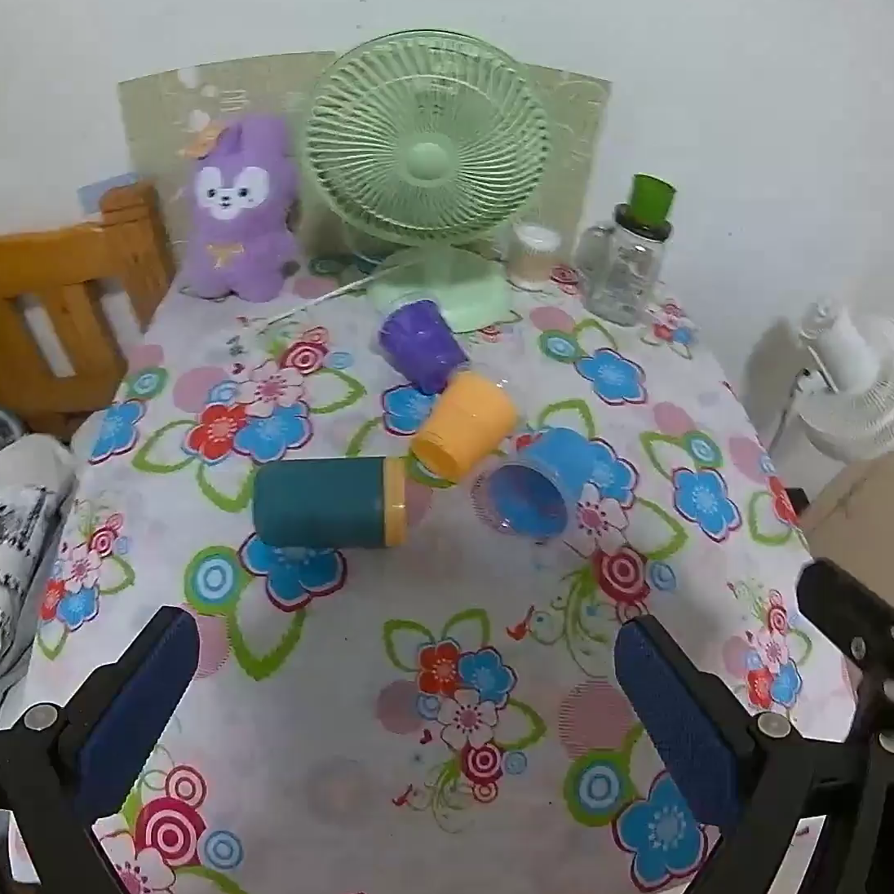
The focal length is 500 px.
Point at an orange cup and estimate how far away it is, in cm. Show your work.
Pixel: (473, 415)
Edge pixels: (435, 406), (497, 445)
Span in pixels = √((497 - 435)² + (445 - 406)²) = 73 px
True span ≈ 6.0 cm
Depth = focal length · true span / span in pixels = 500 · 6.0 / 73 = 41.1 cm
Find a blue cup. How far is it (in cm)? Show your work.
Pixel: (532, 492)
Edge pixels: (512, 533), (560, 427)
Span in pixels = √((560 - 512)² + (533 - 427)²) = 116 px
True span ≈ 9.4 cm
Depth = focal length · true span / span in pixels = 500 · 9.4 / 116 = 40.5 cm
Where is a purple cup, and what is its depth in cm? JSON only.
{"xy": [414, 338], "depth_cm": 45.6}
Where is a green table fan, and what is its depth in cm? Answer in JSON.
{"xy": [423, 128], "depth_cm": 33.0}
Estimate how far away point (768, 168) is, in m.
0.497
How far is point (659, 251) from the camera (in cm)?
49.6
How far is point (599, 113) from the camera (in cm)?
48.1
